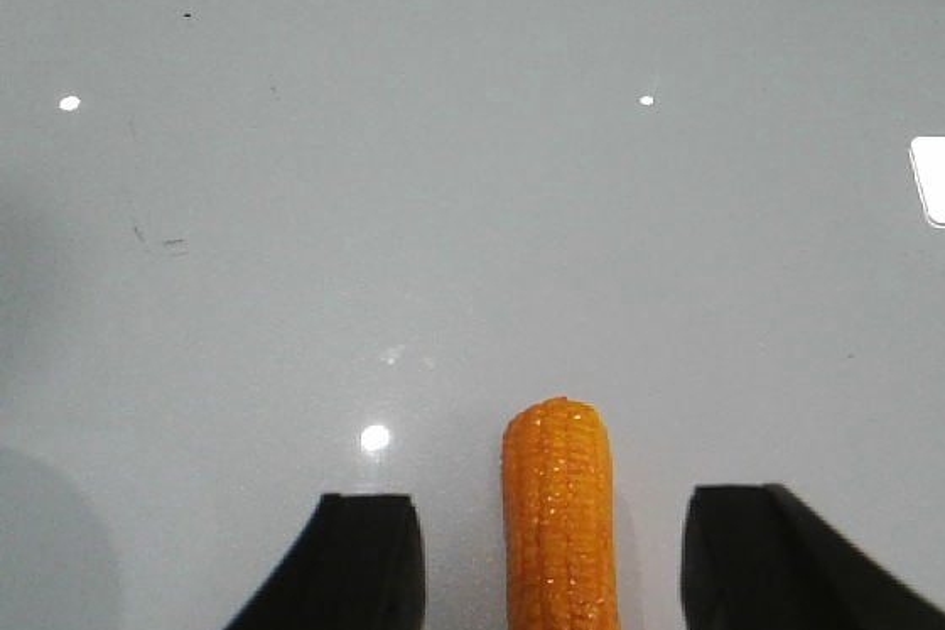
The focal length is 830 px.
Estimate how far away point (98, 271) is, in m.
0.437
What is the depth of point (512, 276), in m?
0.430
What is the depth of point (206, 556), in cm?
34.0
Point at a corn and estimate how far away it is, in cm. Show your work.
Position in the image: (557, 455)
Endpoints: (508, 576), (614, 572)
Span in pixels = sqrt((614 - 508)^2 + (576 - 572)^2) = 106 px
True span: about 3.8 cm
Depth = focal length * true span / span in pixels = 830 * 3.8 / 106 = 29.8 cm
